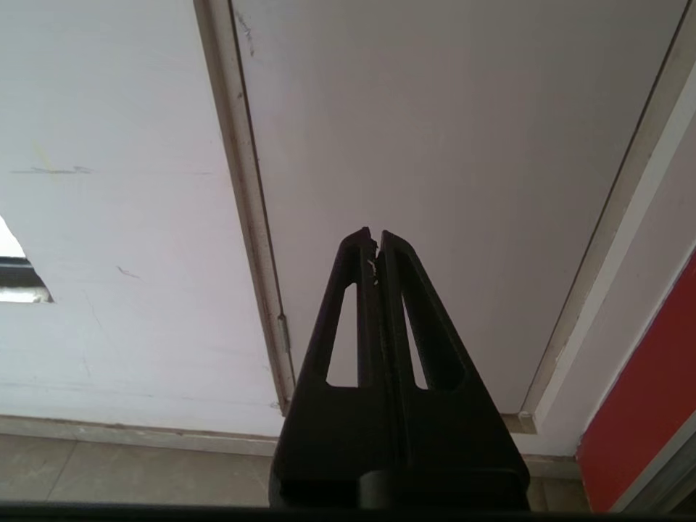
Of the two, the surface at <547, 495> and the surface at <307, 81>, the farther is the surface at <547, 495>.
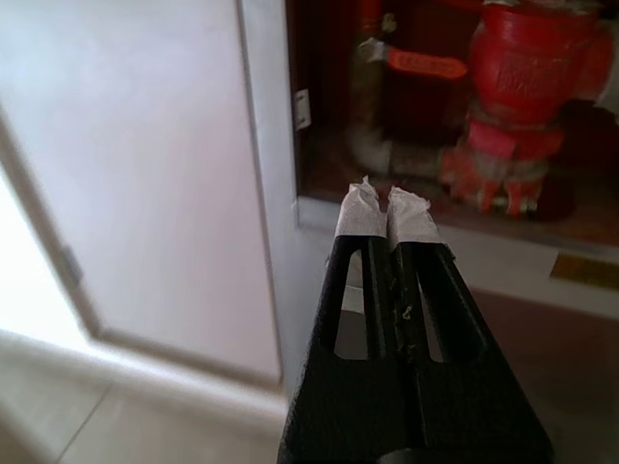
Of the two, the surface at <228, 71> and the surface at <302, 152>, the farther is the surface at <228, 71>.
